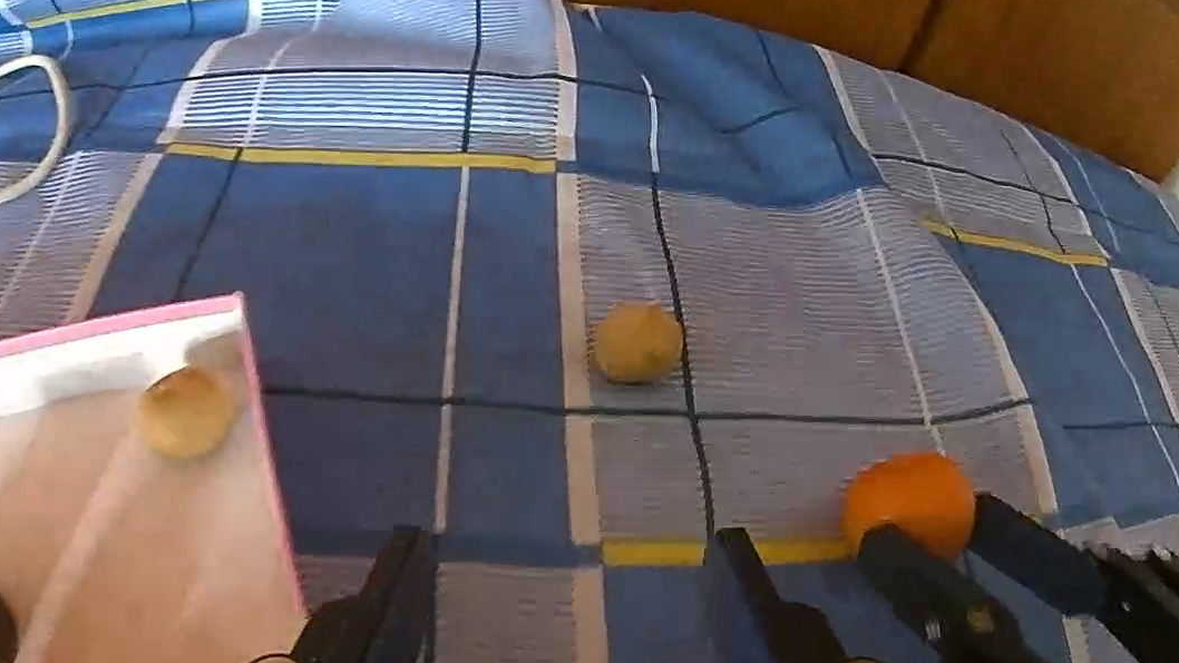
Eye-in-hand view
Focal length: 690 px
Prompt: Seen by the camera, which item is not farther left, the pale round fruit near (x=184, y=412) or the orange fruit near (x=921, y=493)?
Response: the orange fruit

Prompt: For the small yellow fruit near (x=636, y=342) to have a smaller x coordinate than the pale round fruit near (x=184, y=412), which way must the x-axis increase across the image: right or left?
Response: left

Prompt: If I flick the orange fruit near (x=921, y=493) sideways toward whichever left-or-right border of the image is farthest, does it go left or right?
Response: left

